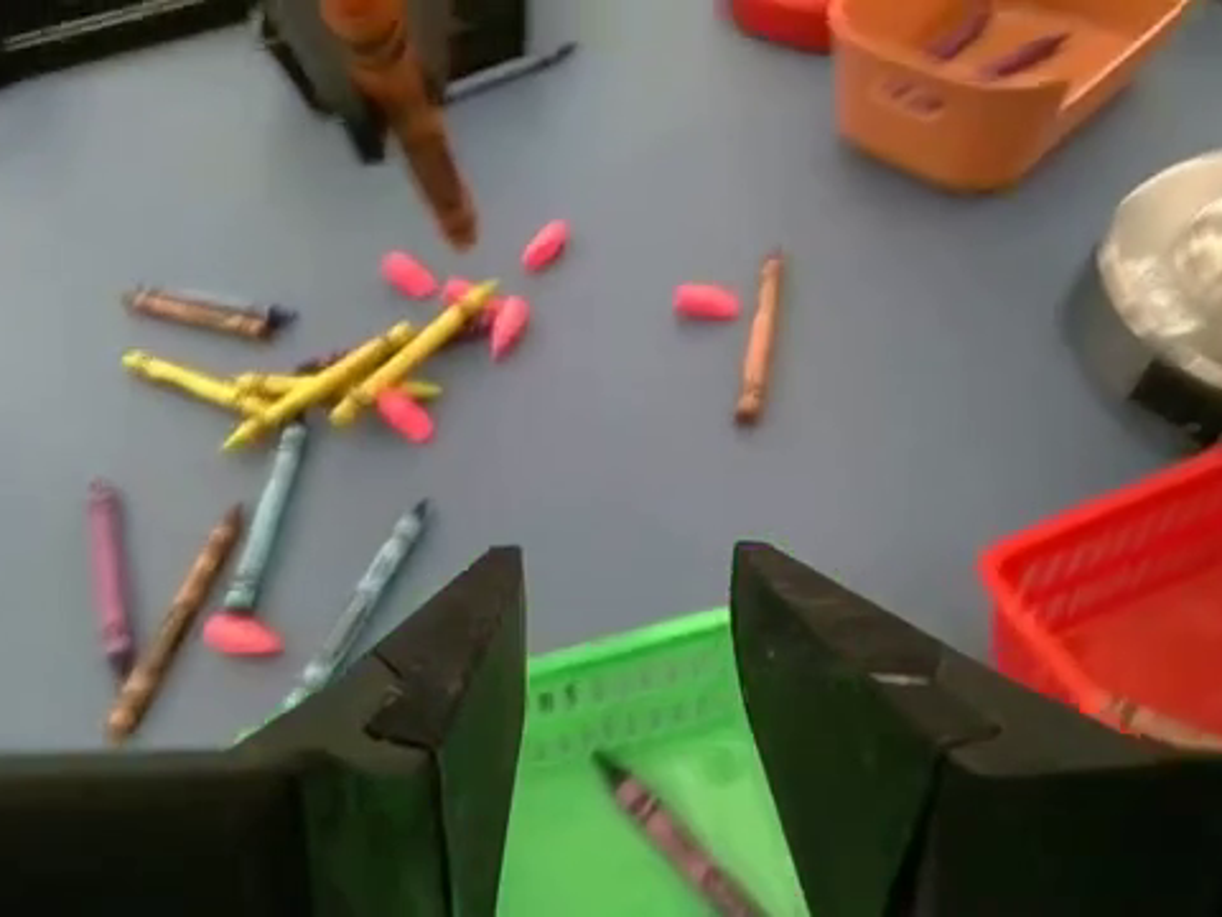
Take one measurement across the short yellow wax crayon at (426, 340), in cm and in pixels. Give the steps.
Physical size ≈ 9.2 cm
Edge pixels: (331, 420), (495, 283)
Apparent size = sqrt((495 - 331)^2 + (420 - 283)^2) = 214 px
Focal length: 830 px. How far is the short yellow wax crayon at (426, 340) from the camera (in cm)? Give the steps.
Depth = focal length * physical size / apparent size = 830 * 9.2 / 214 = 35.7 cm
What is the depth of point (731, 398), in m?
0.32
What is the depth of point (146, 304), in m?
0.40
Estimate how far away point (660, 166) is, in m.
0.40
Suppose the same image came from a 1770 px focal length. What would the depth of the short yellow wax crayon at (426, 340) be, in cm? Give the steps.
Depth = focal length * physical size / apparent size = 1770 * 9.2 / 214 = 76.1 cm
